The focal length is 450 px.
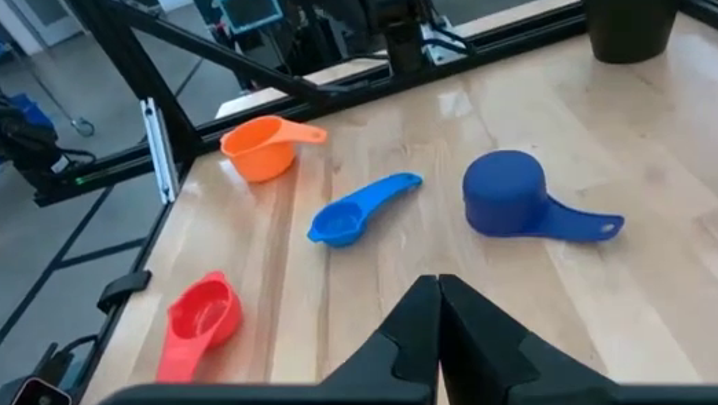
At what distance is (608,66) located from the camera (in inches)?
19.92

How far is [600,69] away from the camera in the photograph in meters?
0.51

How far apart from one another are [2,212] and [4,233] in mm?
312

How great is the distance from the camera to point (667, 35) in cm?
47.7

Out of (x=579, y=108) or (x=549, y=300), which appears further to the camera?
(x=579, y=108)

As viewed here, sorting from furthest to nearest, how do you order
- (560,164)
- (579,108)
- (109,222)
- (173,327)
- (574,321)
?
1. (109,222)
2. (579,108)
3. (560,164)
4. (173,327)
5. (574,321)

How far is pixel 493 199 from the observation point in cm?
34.8

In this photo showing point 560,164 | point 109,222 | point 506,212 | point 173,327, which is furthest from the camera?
point 109,222

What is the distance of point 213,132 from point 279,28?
2.03 metres

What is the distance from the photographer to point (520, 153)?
367 mm

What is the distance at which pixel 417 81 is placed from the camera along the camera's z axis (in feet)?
2.04

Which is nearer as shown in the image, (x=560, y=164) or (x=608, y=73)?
(x=560, y=164)

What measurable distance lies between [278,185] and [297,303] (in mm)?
197

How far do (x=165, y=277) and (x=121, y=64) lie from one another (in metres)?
0.30

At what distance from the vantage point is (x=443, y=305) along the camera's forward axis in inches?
3.38

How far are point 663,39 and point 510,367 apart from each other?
56.3cm

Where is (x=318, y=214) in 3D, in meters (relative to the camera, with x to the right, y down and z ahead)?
(-0.038, 0.012, 0.436)

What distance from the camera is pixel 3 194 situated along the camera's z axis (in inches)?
120.42

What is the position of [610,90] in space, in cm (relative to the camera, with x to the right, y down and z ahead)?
(27.5, -12.3, 47.0)

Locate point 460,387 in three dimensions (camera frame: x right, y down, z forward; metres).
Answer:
(0.019, 0.034, 0.080)

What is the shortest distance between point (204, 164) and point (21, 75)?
14.877 ft

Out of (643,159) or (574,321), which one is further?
(643,159)

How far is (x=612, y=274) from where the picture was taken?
11.92 inches
